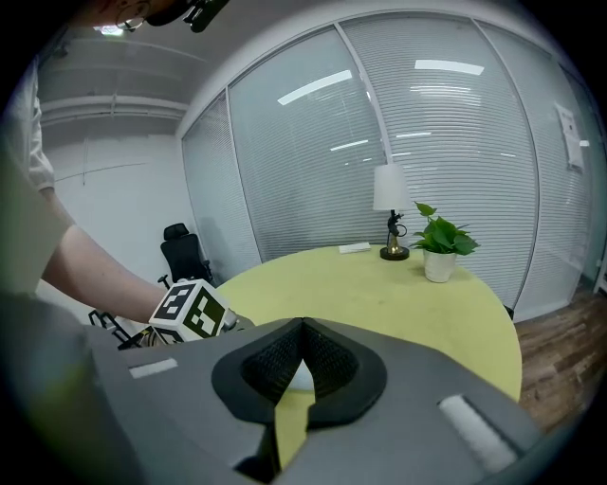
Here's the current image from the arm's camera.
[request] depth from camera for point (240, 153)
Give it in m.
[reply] 1.051 m
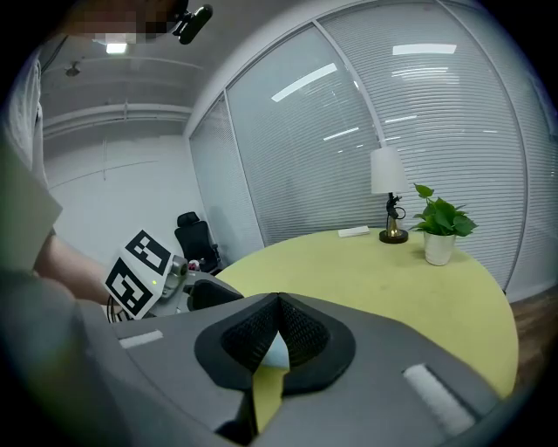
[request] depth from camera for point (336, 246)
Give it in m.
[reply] 0.583 m
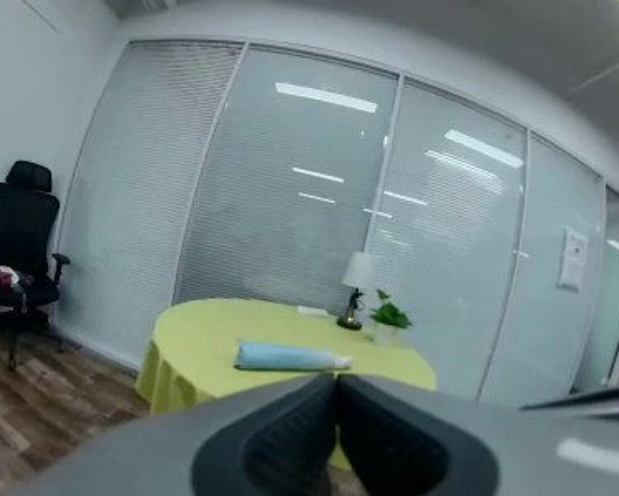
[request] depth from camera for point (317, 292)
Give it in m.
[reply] 1.459 m
